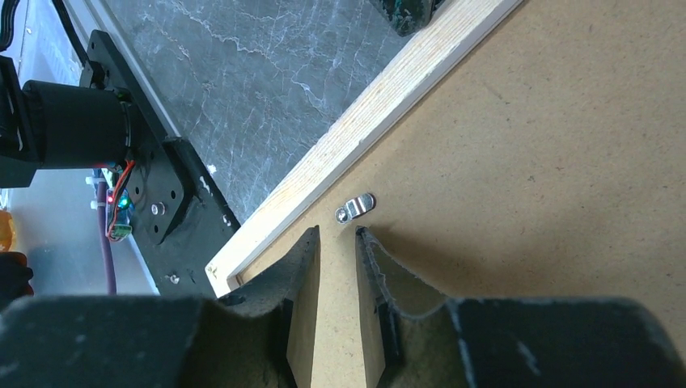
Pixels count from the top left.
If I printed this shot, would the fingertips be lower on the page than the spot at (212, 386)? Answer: No
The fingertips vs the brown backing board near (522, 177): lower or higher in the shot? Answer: Lower
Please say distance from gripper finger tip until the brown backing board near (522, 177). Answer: About 7.4 centimetres
